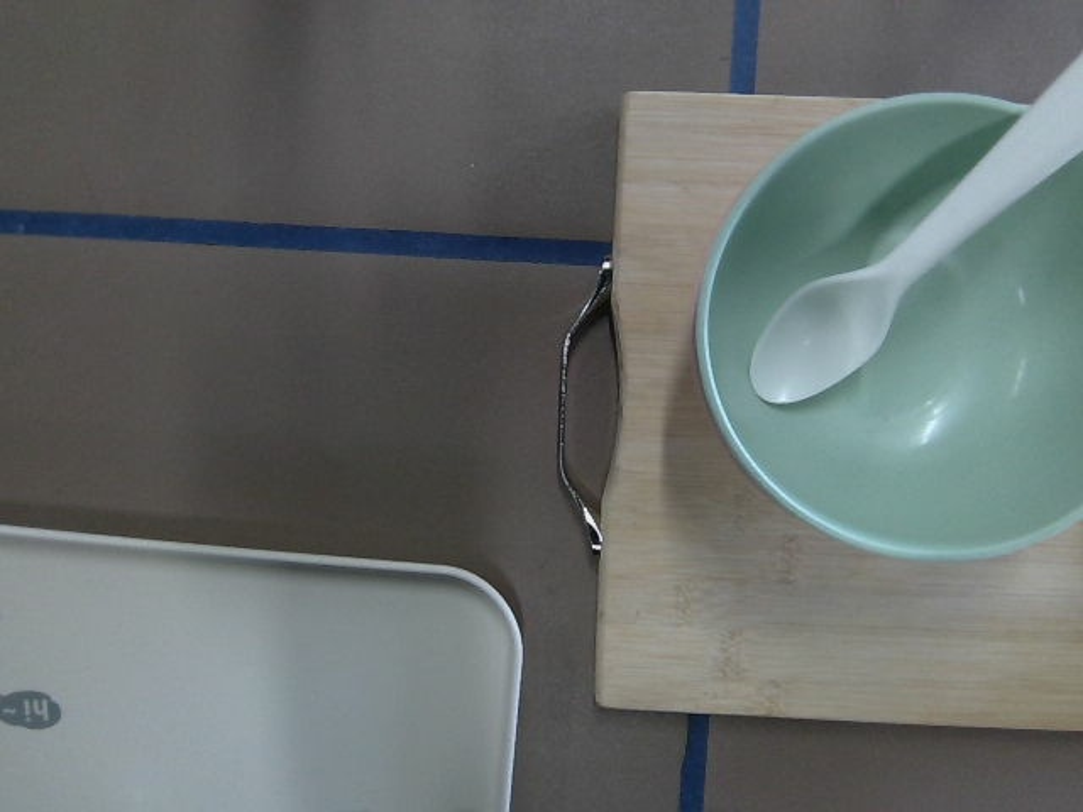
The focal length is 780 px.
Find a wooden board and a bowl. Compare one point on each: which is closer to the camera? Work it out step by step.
Wooden board: pixel (735, 609), depth ≈ 30.4 cm
Bowl: pixel (941, 455), depth ≈ 26.8 cm
Depths: 26.8 < 30.4
Closer: bowl
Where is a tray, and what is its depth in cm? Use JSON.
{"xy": [178, 677], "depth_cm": 32.7}
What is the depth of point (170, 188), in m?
0.319
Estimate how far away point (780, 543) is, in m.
0.303
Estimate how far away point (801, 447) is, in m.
0.268
